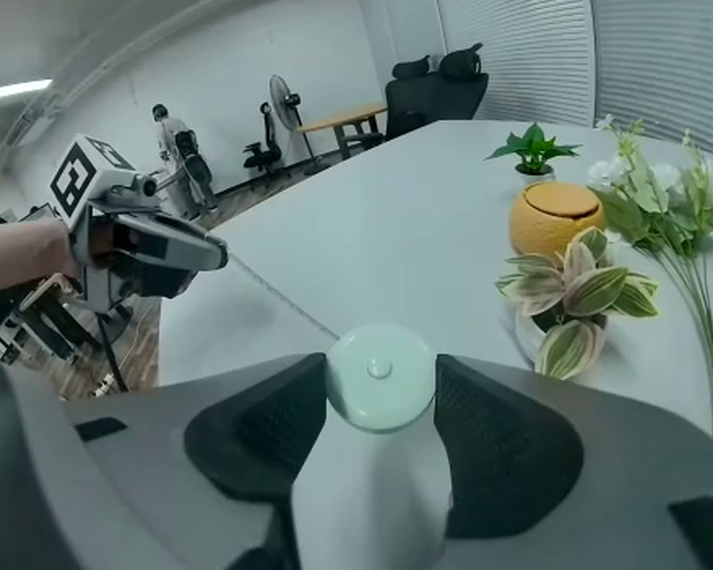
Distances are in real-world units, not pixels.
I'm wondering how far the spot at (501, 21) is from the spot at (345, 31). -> 3.13 m
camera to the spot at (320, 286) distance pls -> 0.29 m
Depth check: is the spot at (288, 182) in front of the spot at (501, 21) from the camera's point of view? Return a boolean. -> False
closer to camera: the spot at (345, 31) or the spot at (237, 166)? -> The spot at (345, 31)
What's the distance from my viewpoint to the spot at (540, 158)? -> 0.24 m
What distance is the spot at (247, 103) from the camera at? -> 2.89 m
